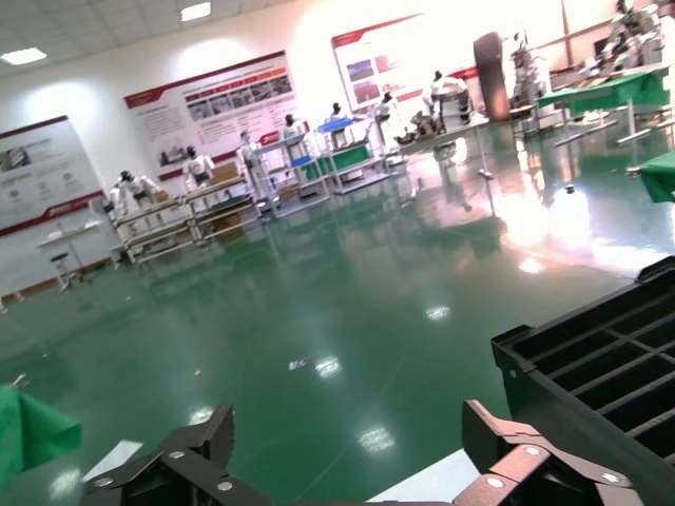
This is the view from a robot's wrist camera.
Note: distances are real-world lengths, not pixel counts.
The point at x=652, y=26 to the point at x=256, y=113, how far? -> Roughly 5.77m in a straight line.
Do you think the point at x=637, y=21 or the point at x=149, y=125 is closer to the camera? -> The point at x=637, y=21 is nearer the lens.
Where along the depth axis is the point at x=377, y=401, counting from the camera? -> The depth is 1.89m.
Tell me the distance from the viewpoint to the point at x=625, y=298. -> Looks like 0.60m.
